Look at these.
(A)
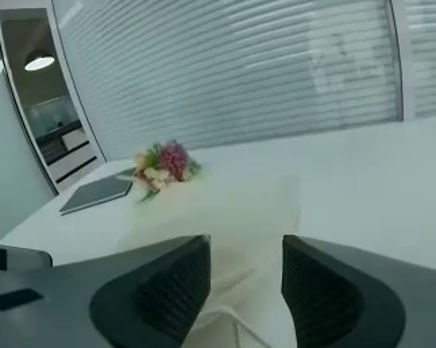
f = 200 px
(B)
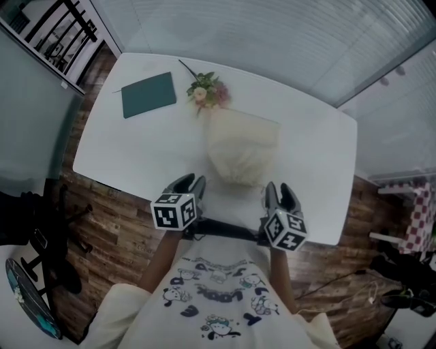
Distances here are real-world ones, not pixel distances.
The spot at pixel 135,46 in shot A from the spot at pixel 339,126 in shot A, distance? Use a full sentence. A string stretched from the spot at pixel 135,46 in shot A to the spot at pixel 339,126 in shot A would measure 63.9 centimetres.
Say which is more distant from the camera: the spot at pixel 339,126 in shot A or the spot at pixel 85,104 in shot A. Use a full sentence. Checking the spot at pixel 339,126 in shot A against the spot at pixel 85,104 in shot A, the farther from the camera turns out to be the spot at pixel 85,104 in shot A.
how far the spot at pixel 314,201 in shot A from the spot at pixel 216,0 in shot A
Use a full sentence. The vector from the spot at pixel 314,201 in shot A to the spot at pixel 216,0 in shot A has a length of 50.4 centimetres.
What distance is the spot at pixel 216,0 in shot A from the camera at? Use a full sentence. From where the picture was taken, the spot at pixel 216,0 in shot A is about 39.1 centimetres away.
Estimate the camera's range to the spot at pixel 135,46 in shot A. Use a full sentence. The camera sees the spot at pixel 135,46 in shot A at a depth of 53.7 centimetres.
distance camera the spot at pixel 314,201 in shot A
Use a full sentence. The camera is separated from the spot at pixel 314,201 in shot A by 28.1 centimetres.
